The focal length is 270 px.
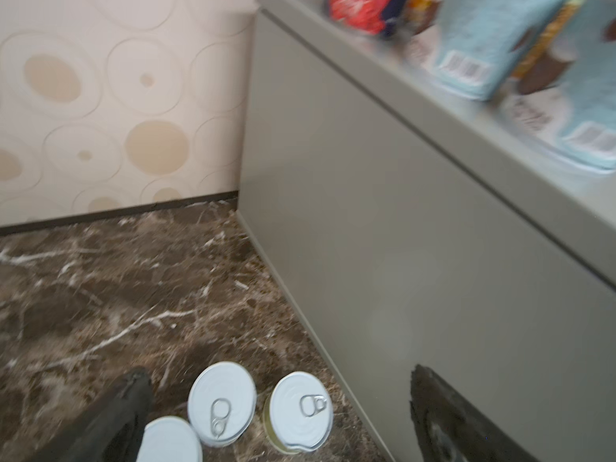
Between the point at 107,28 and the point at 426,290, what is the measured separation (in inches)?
17.91

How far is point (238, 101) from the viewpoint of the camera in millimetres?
460

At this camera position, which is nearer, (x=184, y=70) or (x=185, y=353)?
(x=185, y=353)

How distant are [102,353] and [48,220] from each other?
0.27 m

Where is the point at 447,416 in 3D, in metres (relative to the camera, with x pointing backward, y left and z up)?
(-0.079, -0.038, -0.048)

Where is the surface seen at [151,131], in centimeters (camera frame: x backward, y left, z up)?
(-42.1, 26.5, 15.6)

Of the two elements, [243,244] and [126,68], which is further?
[243,244]

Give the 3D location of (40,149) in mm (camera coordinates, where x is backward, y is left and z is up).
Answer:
(-356, 403, 115)

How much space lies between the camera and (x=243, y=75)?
433 millimetres

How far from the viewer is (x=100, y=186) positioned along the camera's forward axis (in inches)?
17.33

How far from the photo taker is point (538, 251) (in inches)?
6.34

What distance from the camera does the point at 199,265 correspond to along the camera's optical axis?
44.3 centimetres

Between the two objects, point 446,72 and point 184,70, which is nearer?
point 446,72

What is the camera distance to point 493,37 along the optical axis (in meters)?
0.17

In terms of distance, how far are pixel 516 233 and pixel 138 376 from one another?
0.20 m

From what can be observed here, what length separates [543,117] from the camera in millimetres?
164

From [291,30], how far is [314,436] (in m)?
0.40

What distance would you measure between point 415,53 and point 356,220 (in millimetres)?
130

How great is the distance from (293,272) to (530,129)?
0.30 metres

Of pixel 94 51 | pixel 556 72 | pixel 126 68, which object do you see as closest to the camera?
pixel 556 72

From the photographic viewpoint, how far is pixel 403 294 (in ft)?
0.81

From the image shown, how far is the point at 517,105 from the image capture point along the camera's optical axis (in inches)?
6.94

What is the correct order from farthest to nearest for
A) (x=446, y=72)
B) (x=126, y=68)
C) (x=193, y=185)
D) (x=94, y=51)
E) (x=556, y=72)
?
(x=193, y=185)
(x=126, y=68)
(x=94, y=51)
(x=446, y=72)
(x=556, y=72)
